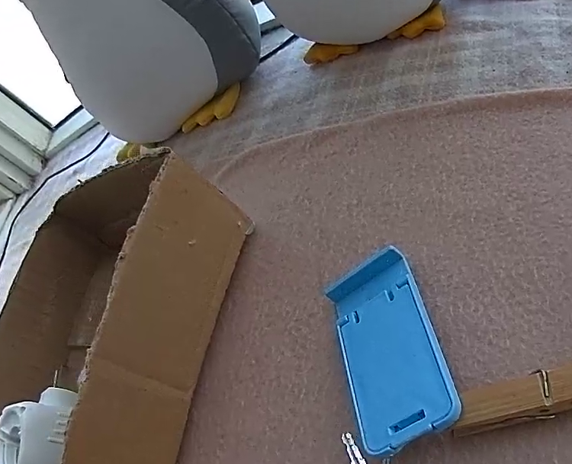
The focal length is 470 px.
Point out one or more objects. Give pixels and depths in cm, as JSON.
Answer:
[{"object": "wooden clothespin", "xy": [541, 395], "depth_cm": 12.0}, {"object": "cardboard box", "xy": [137, 322], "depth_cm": 19.0}, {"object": "small metal key", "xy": [355, 456], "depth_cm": 15.5}, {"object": "blue phone stand", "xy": [393, 360], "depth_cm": 15.6}]

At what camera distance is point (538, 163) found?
18.2 centimetres

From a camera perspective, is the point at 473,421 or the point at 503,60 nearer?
the point at 473,421

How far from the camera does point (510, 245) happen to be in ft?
0.55

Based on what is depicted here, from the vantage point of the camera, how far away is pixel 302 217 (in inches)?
9.55

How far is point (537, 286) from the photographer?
0.15 meters

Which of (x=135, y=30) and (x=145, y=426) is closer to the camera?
(x=145, y=426)

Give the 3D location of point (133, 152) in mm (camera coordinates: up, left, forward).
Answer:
(83, 147, 437)

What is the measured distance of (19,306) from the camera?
0.30 meters

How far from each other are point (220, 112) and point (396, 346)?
0.27 metres

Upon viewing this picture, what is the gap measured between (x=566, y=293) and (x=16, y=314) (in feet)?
1.08

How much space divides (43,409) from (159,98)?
250 mm

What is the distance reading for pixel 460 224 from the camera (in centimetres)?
18.6

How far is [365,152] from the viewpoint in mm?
245

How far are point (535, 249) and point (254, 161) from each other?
0.18 metres

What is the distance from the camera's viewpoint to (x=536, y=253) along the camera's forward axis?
15.9 cm

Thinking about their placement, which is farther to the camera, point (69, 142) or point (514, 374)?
point (69, 142)

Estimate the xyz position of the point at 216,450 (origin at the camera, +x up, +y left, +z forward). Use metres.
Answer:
(-0.095, 0.034, 0.193)
